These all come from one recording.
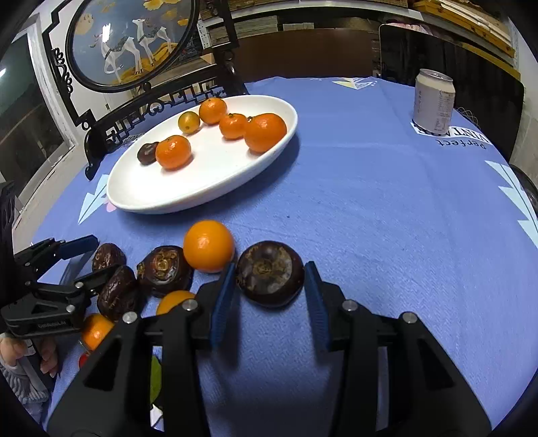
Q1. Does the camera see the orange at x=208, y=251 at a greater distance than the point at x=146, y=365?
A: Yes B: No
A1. A: Yes

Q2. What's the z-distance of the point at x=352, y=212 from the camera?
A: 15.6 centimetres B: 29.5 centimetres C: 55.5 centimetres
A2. A: 15.6 centimetres

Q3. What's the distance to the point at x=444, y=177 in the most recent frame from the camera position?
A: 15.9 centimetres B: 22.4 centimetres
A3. A: 15.9 centimetres

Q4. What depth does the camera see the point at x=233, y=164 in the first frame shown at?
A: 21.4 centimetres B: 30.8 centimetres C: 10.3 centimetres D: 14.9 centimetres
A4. A: 21.4 centimetres

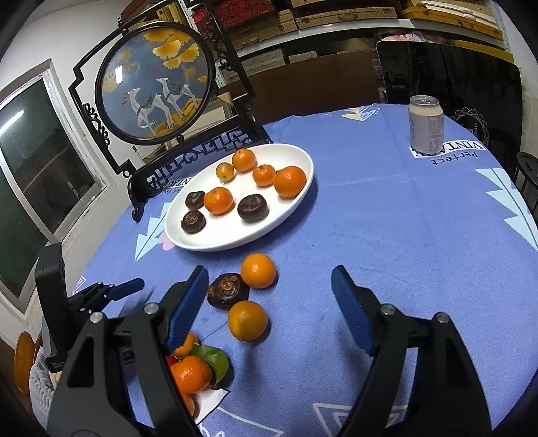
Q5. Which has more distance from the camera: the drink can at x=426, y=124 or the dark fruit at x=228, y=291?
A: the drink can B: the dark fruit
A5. A: the drink can

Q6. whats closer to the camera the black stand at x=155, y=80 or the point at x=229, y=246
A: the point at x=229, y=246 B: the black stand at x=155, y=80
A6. A: the point at x=229, y=246

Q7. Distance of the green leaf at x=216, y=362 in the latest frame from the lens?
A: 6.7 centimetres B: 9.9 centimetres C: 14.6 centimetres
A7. C: 14.6 centimetres

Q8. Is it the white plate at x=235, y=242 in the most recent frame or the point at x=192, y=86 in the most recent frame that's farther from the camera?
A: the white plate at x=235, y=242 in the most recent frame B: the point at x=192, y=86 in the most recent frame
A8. B: the point at x=192, y=86 in the most recent frame

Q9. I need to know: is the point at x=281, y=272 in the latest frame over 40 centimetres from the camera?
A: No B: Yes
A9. A: No

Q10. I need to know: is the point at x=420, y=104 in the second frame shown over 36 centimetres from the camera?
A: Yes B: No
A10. B: No

